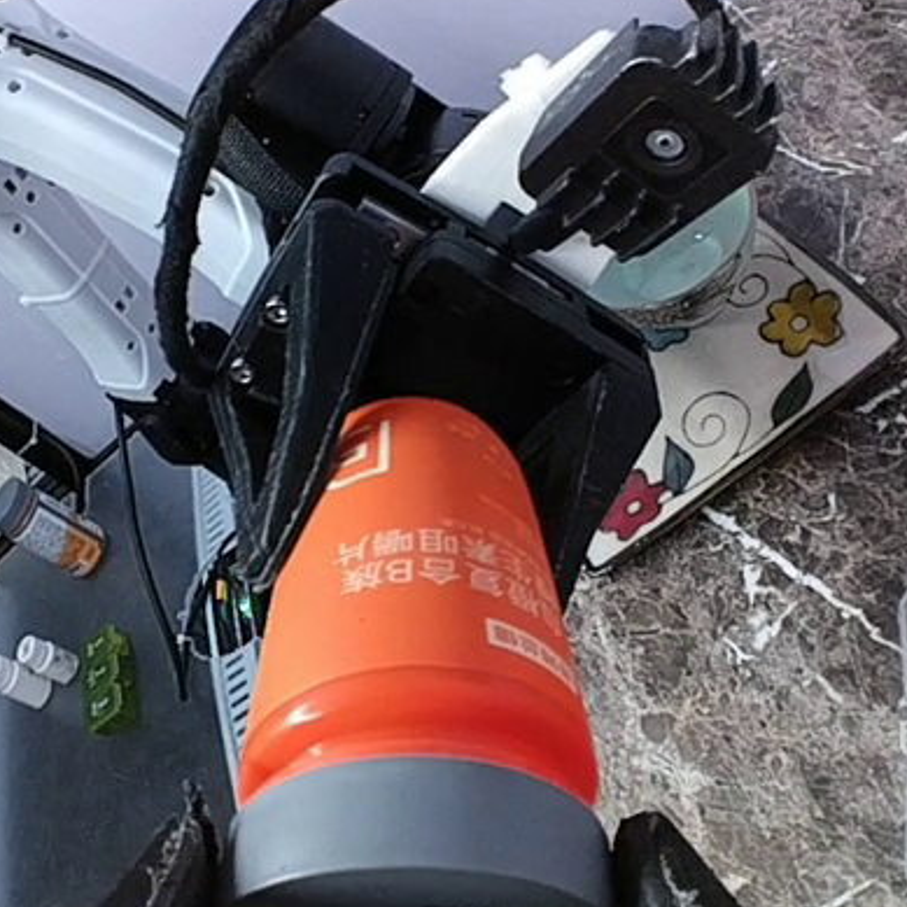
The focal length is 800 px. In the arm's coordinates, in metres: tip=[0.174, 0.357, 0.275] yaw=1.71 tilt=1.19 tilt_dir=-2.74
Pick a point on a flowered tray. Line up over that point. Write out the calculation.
Flowered tray: at (798, 334)
Spot straight below the gripper: (414, 857)
Gap right in the image ≈ 0.084 m
Gap up in the image ≈ 0.279 m
Image right, in the arm's axes = (cos(yaw), sin(yaw)) = (cos(1.71), sin(1.71)) = (-0.139, 0.990)
Image up, in the arm's axes = (-sin(yaw), cos(yaw)) = (-0.990, -0.139)
Move = gap right × image right + gap up × image up = 0.084 × (-0.139, 0.990) + 0.279 × (-0.990, -0.139) = (-0.288, 0.044) m
New position = tip + move = (0.174, 0.357) + (-0.288, 0.044) = (-0.114, 0.401) m
Distance to move = √((-0.288)² + 0.044²) = 0.291 m
Lined up already (within 0.02 m)? 0.291 ≥ 0.02, so no
